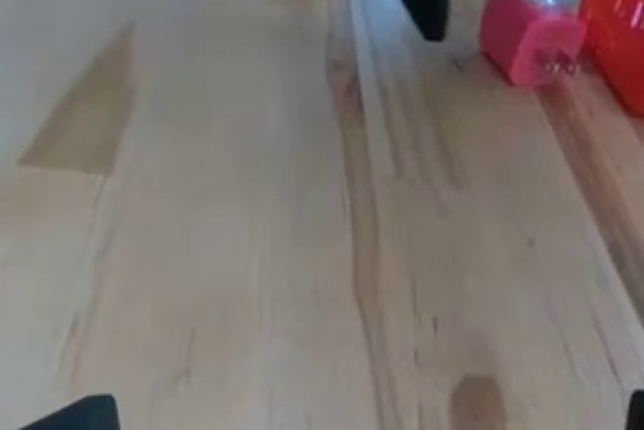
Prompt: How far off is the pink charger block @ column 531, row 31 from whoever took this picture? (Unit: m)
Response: The depth is 0.324 metres.

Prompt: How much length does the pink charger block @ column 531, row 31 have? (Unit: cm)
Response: It comes to about 5.7 centimetres.

